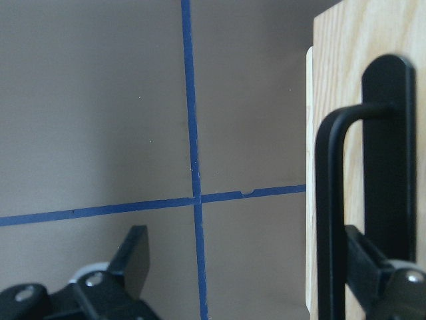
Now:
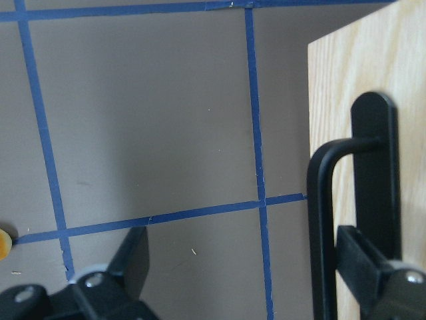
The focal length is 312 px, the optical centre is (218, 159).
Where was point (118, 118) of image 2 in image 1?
[37, 101]
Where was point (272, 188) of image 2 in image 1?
[208, 184]
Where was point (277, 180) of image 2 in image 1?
[214, 176]
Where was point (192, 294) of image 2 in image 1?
hidden
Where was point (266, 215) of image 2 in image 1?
[201, 213]
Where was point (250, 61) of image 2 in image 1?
[186, 47]
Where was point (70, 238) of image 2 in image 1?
out of view
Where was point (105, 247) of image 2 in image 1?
[20, 242]
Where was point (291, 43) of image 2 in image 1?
[231, 30]
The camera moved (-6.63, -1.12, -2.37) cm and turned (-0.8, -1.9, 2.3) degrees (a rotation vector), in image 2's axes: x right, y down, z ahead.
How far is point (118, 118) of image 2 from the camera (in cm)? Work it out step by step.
Match in image 1: (37, 101)
Lens distortion: small
Without the rotation = (37, 101) rotated by (0.8, 1.9, -2.3) degrees = (48, 105)
Parallax in x = 48 - 118 = -70 px
Pixels from centre = 48 - 218 = -170 px
Depth = (focal length · move right - pixels from centre · move ahead) / parallax = (312 · (-6.63) - (-170) · (-2.37)) / (-70) = (-2068.56 - 402.9) / (-70) = -2471.46 / (-70) = 35.3 cm
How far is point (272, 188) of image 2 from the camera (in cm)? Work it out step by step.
Match in image 1: (208, 184)
Lens distortion: small
Without the rotation = (208, 184) rotated by (0.8, 1.9, -2.3) degrees = (219, 180)
Parallax in x = 219 - 272 = -53 px
Pixels from centre = 219 - 218 = 1 px
Depth = (focal length · move right - pixels from centre · move ahead) / parallax = (312 · (-6.63) - 1 · (-2.37)) / (-53) = (-2068.56 - (-2.37)) / (-53) = -2066.19 / (-53) = 39.0 cm
